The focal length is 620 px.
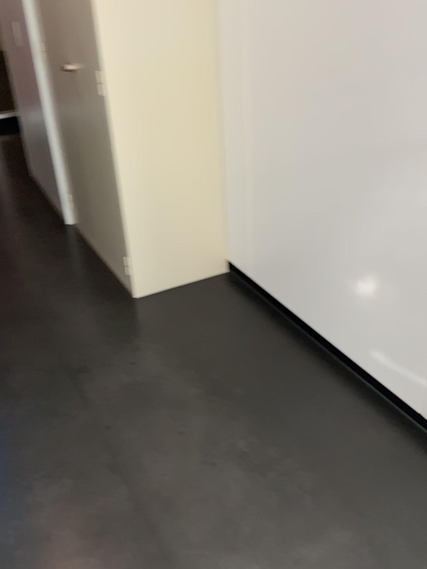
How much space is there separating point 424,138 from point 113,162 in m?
1.34

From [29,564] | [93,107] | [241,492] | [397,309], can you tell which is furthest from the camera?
[93,107]

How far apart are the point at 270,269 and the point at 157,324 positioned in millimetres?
547

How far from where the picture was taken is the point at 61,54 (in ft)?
9.64

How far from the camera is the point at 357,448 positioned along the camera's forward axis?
6.49 feet

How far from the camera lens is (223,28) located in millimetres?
2486

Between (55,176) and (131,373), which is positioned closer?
(131,373)

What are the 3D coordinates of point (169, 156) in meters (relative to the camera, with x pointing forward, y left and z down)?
(2.69, 0.19, -0.55)

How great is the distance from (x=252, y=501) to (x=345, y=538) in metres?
0.29

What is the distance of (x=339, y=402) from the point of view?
2.19 metres

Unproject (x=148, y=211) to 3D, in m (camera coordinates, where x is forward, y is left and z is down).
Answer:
(2.76, 0.29, -0.32)

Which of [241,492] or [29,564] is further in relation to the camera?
[241,492]

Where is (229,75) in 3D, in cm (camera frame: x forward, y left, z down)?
(255, -7, -85)

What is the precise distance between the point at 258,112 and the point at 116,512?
1.56m

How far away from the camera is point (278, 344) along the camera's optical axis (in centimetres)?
251

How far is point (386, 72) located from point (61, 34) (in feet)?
5.55

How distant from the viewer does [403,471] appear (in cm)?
187

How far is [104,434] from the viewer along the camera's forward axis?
2.10m

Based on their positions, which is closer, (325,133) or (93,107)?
(325,133)

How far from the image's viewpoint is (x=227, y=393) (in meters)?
2.26

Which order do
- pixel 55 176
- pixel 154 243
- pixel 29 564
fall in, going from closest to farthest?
pixel 29 564 → pixel 154 243 → pixel 55 176

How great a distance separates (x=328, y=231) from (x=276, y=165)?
382 mm

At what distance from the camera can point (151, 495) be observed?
73.0 inches
